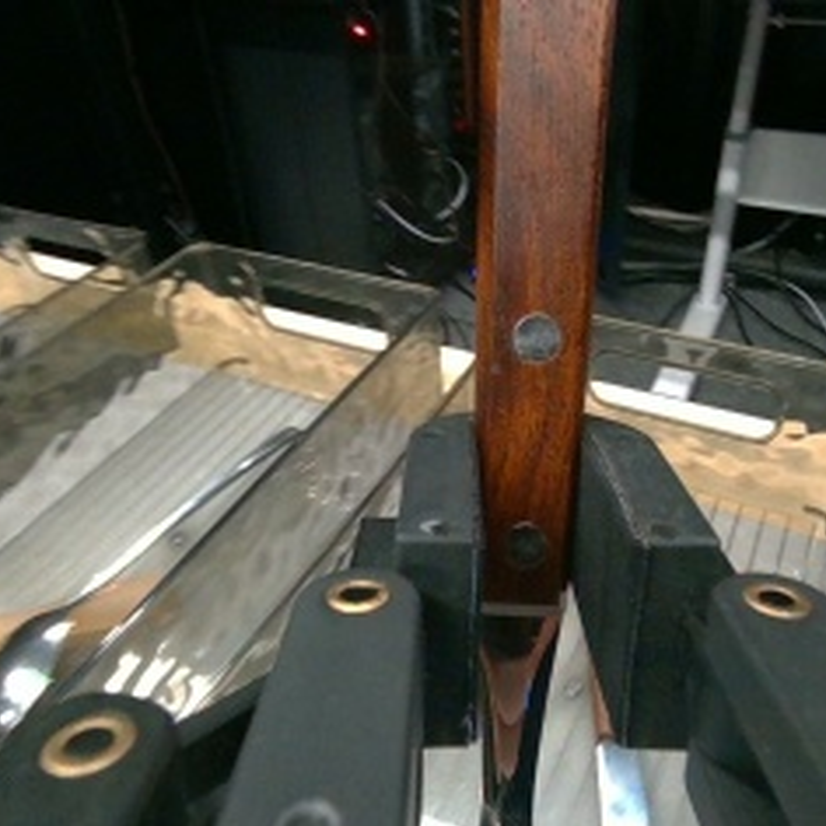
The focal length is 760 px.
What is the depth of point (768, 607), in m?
0.07
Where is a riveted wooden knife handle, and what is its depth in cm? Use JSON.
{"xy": [544, 36], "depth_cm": 7.7}
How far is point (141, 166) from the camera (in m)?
1.42
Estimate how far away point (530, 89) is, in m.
0.08
